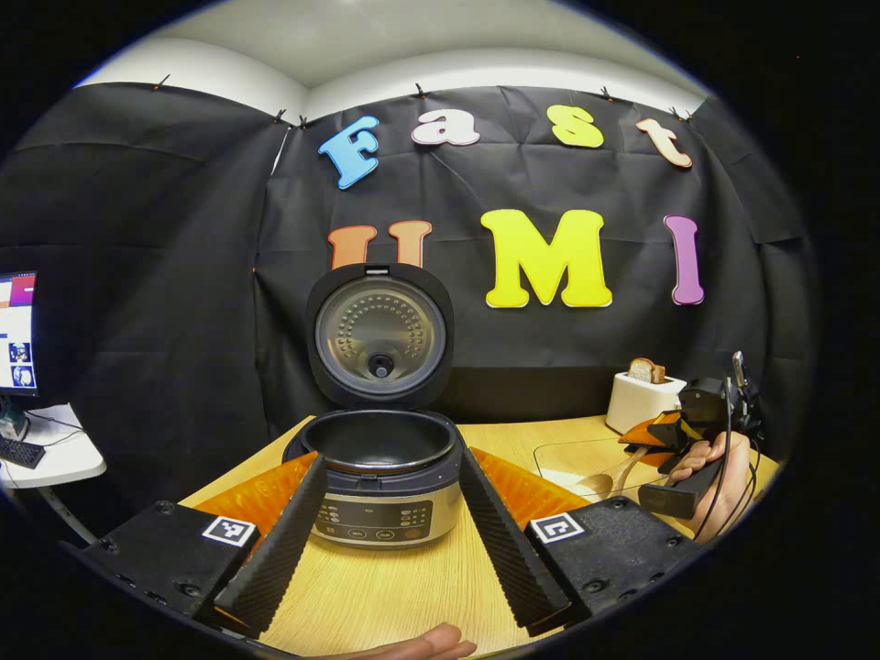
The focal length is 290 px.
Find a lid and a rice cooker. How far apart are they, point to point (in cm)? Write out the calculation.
Lid: pixel (377, 308), depth ≈ 42.1 cm
Rice cooker: pixel (389, 443), depth ≈ 40.6 cm
Gap across the image ≈ 22.9 cm
Depth gap = 42.1 - 40.6 = 1.5 cm
Straight-line distance = √(gap across the image² + depth gap²) = √(22.9² + 1.5²) = 22.9 cm
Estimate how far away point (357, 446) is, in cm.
39.9
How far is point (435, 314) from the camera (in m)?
0.418
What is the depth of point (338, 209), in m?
0.842
